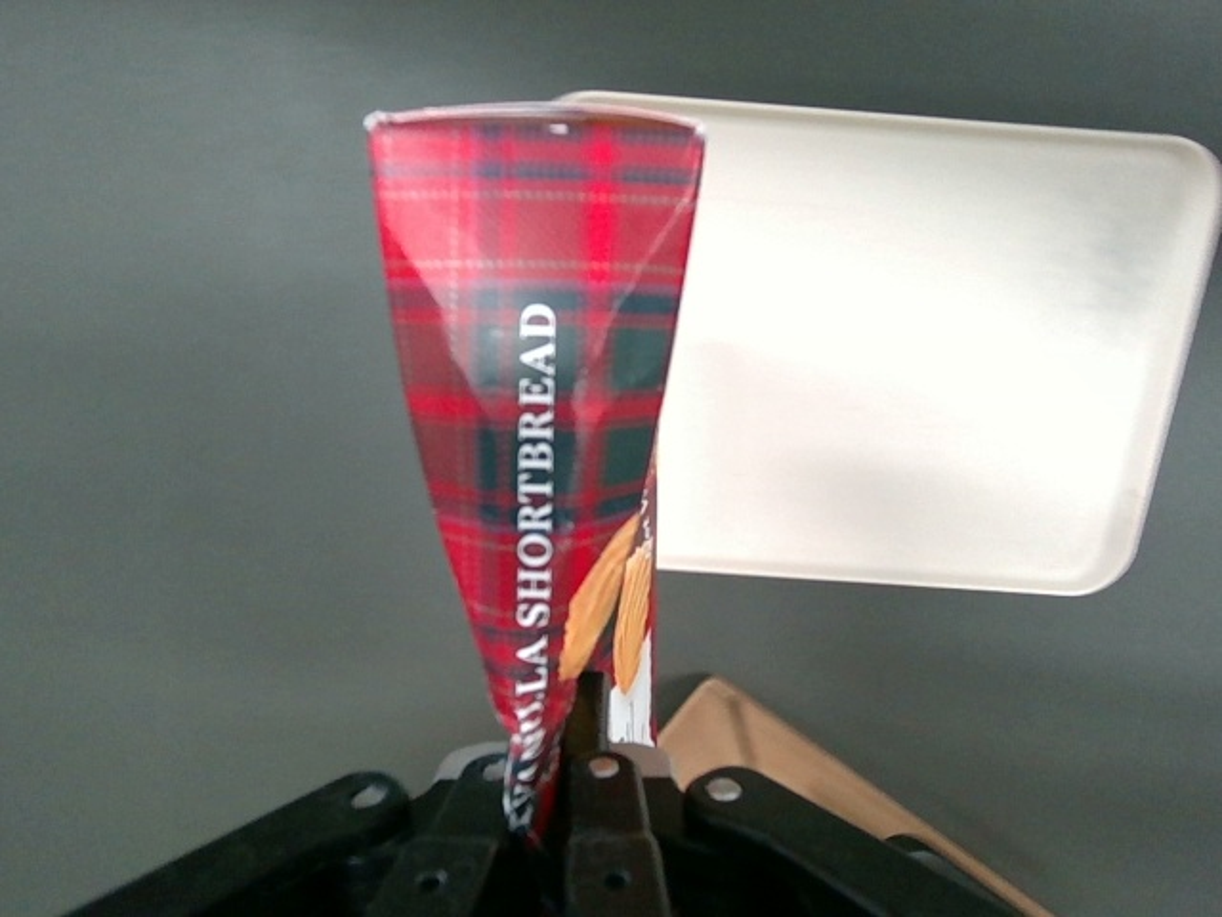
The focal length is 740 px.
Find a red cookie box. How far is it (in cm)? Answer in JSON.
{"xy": [541, 411], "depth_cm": 8.8}
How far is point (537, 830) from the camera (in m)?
0.11
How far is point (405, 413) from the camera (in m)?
0.44
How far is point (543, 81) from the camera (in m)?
0.40
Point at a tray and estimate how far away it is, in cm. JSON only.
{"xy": [934, 344], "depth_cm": 42.7}
